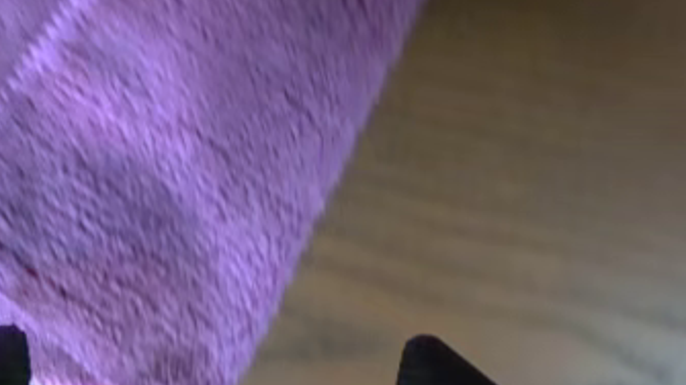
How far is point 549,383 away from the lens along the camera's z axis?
205 millimetres

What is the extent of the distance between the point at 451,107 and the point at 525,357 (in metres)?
0.08

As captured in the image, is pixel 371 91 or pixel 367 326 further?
pixel 367 326

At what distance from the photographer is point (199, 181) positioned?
0.15 meters

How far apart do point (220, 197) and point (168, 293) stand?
0.091ft

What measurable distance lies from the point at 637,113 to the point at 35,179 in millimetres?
148

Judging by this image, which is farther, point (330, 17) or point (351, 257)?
point (351, 257)

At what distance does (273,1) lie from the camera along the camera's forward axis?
0.480 feet

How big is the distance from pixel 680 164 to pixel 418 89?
0.07 m

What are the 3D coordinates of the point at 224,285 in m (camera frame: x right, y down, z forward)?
(-0.030, 0.023, 0.166)

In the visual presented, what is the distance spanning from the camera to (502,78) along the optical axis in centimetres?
16.8

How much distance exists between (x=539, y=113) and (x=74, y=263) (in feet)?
0.39

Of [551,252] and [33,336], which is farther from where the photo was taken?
[551,252]

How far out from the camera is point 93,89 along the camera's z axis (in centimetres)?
14.0

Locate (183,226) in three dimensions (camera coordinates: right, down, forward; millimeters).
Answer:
(-39, 8, 157)

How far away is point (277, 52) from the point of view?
151 mm

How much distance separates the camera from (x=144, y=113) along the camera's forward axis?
0.14m

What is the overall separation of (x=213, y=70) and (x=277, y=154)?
0.084 feet

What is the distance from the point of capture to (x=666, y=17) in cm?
17.3

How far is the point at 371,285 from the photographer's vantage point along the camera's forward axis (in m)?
0.18

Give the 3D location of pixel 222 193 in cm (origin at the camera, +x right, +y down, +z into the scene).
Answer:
(-2.9, 0.0, 15.7)
